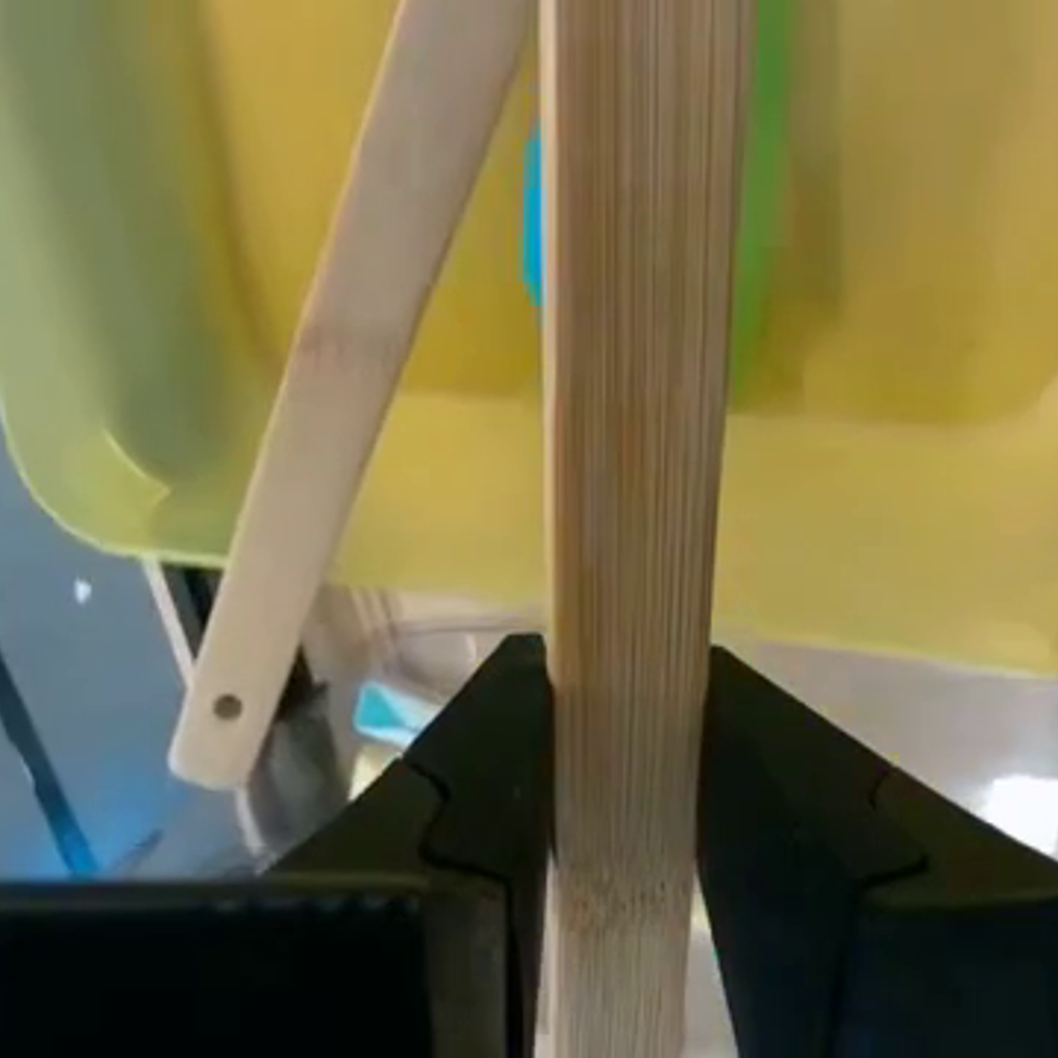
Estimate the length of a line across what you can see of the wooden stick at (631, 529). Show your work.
True span ≈ 1.4 cm
Opposite edges: (551, 529), (715, 529)
Span in the image = 715 - 551 = 164 px
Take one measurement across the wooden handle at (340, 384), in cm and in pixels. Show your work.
True span ≈ 1.5 cm
Opposite edges: (288, 367), (388, 400)
Span in the image = sqrt((388 - 288)^2 + (400 - 367)^2) = 105 px
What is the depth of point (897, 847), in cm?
6.3
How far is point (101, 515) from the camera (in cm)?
16.9
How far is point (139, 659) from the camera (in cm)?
29.8
